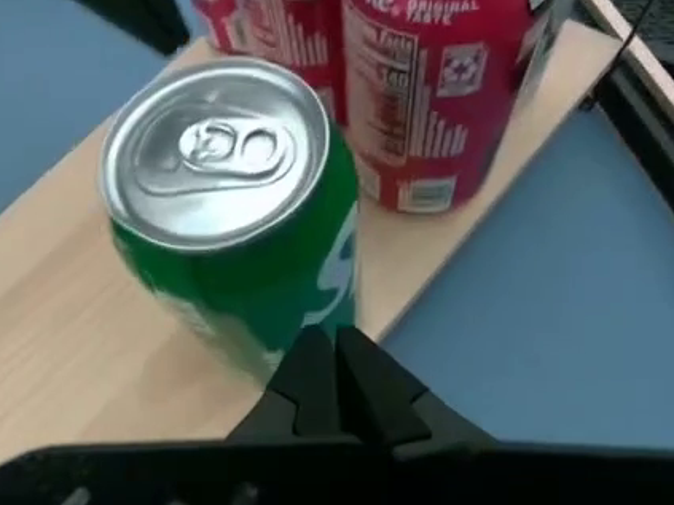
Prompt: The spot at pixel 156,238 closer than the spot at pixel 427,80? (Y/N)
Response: Y

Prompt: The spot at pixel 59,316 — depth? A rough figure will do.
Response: 23 cm or so.

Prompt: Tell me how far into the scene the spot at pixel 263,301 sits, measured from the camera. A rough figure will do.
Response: I'd say 13 cm.

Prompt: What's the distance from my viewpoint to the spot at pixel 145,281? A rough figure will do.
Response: Its depth is about 12 cm.

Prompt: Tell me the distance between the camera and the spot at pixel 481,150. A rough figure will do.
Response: Around 20 cm.

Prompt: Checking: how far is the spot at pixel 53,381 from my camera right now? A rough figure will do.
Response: It's roughly 22 cm from the lens.

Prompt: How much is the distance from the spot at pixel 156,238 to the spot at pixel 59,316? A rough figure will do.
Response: It comes to 16 cm.

